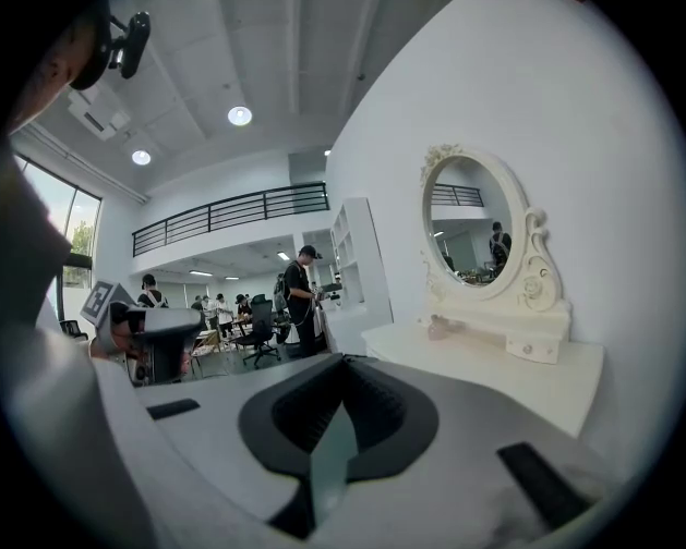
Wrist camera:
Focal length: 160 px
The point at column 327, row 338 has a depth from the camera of 7.8 feet.
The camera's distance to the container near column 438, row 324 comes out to 2.1 feet.
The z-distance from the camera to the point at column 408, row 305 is 3.9 feet.
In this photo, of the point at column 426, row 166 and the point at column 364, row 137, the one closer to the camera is the point at column 426, row 166.
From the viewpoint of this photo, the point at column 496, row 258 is 1.6 feet away.
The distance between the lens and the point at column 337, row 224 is 6.7 feet.
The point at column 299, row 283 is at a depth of 5.8 feet.
